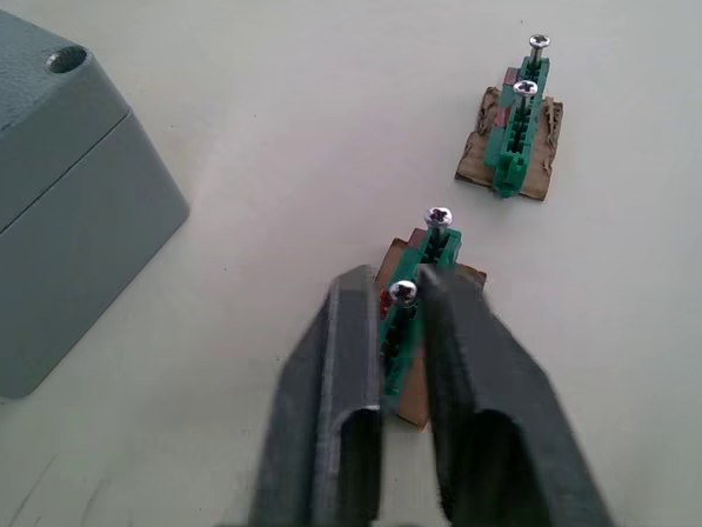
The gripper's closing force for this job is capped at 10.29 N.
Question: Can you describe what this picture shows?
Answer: A dark two-fingered gripper is over a pale surface with two green connector-like parts holding screws on bits of cardboard, and a grey box sits to the left.

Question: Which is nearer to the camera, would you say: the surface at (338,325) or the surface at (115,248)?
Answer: The surface at (338,325)

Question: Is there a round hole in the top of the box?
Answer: Yes, there is a round hole near its corner.

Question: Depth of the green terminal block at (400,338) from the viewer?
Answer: 10.8 centimeters

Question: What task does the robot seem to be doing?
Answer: Picking up a small part or screw

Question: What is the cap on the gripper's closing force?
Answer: 10.29 N

